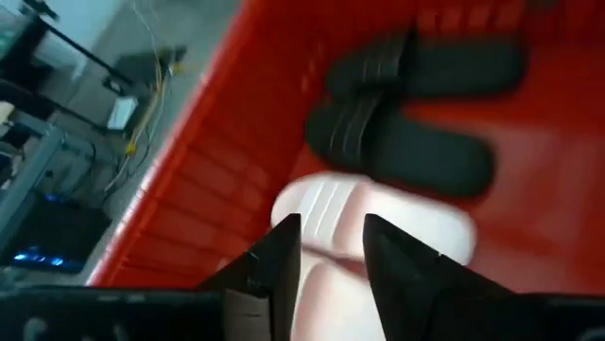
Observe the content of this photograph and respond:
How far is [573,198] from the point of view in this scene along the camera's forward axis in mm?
317

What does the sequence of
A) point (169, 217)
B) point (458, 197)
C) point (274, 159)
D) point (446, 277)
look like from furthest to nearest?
point (274, 159)
point (458, 197)
point (169, 217)
point (446, 277)

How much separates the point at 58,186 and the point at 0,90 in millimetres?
840

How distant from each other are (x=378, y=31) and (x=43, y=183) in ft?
9.148

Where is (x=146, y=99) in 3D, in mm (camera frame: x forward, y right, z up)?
(2830, -1474, 682)

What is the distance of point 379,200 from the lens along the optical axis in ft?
1.234

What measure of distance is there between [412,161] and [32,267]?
8.927ft

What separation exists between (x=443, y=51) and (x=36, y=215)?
2645 mm

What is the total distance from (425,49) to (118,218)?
2.521 meters

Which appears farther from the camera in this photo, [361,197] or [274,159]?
[274,159]

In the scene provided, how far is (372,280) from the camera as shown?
3.68 inches

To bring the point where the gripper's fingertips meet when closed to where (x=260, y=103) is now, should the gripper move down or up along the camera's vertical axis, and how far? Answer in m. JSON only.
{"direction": "up", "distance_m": 0.106}

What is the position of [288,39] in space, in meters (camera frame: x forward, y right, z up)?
(0.413, -0.022, 0.181)

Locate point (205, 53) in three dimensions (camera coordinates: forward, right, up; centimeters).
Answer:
(273.9, -89.6, 107.6)

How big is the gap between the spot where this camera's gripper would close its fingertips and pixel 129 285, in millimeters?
254

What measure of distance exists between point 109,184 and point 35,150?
53.6cm

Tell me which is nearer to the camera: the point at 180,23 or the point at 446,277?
the point at 446,277

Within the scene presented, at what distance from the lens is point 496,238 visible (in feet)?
1.101

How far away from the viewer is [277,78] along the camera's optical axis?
0.404 m

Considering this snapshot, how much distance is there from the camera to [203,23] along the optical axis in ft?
9.914

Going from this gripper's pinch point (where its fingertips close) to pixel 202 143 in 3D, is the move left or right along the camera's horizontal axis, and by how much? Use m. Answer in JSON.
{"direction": "left", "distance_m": 0.118}

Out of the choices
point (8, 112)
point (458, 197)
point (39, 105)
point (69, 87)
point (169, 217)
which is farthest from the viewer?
point (69, 87)

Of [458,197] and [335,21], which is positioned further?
[335,21]

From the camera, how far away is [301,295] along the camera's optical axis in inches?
13.44

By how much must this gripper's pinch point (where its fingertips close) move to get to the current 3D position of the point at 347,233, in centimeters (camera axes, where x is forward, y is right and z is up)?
(24.7, 3.9, -5.1)

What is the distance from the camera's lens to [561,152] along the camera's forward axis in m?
0.340

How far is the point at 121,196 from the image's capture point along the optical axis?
2.419m
